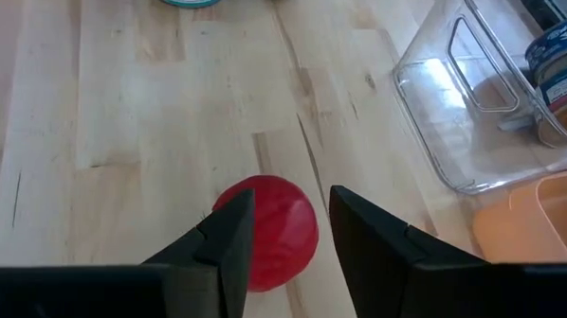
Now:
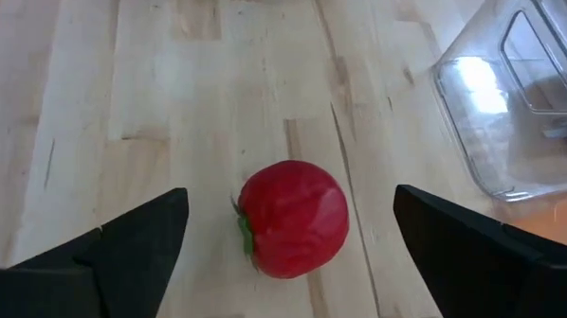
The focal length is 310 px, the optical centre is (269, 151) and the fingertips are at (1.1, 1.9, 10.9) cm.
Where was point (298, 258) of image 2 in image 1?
[270, 272]
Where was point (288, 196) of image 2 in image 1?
[257, 211]
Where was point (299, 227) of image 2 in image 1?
[268, 241]
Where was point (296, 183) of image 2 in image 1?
[264, 197]
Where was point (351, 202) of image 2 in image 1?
[323, 209]
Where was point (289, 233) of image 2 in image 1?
[260, 247]
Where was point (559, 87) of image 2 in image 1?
[502, 85]
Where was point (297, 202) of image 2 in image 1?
[266, 216]
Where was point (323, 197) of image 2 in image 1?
[291, 209]
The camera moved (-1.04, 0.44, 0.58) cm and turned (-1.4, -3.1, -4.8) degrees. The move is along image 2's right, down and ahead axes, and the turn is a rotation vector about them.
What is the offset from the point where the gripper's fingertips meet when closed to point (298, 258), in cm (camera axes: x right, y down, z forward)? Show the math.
Same point in image 1: (270, 272)
Lens distortion: small
Without the rotation = (270, 272) rotated by (1.4, 3.1, 4.8) degrees = (277, 264)
Parallax in x = 277 − 298 = -21 px
Pixels from centre = 277 − 269 = 8 px
Depth = (focal length × move right − pixels from centre × move ahead) / parallax = (310 × (-1.04) − 8 × 0.58) / (-21) = (-322.4 − 4.64) / (-21) = -327.04 / (-21) = 15.6 cm
Right of the camera = (x − centre x) × depth / focal length = (298 − 269) × 15.6 / 310 = 1.5 cm
Down from the camera = (y − centre y) × depth / focal length = (258 − 151) × 15.6 / 310 = 5.4 cm
Offset = (right, down, depth) − fingertips = (1.5, 5.4, 15.6) − (1.1, 1.9, 10.9) = (0.4, 3.5, 4.7) cm
Between the fingers? no
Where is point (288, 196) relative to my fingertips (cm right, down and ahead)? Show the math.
Same point in image 1: (257, 211)
Lens distortion: small
Without the rotation = (257, 211) rotated by (1.4, 3.1, 4.8) degrees = (269, 203)
Parallax in x = 269 − 288 = -19 px
Pixels from centre = 269 − 269 = 0 px
Depth = (focal length × move right − pixels from centre × move ahead) / parallax = (310 × (-1.04) − 0 × 0.58) / (-19) = (-322.4 − 0) / (-19) = -322.4 / (-19) = 17.0 cm
Right of the camera = (x − centre x) × depth / focal length = (288 − 269) × 17.0 / 310 = 1.0 cm
Down from the camera = (y − centre y) × depth / focal length = (196 − 151) × 17.0 / 310 = 2.5 cm
Offset = (right, down, depth) − fingertips = (1.0, 2.5, 17.0) − (1.1, 1.9, 10.9) = (-0.1, 0.6, 6.1) cm
Between the fingers? no
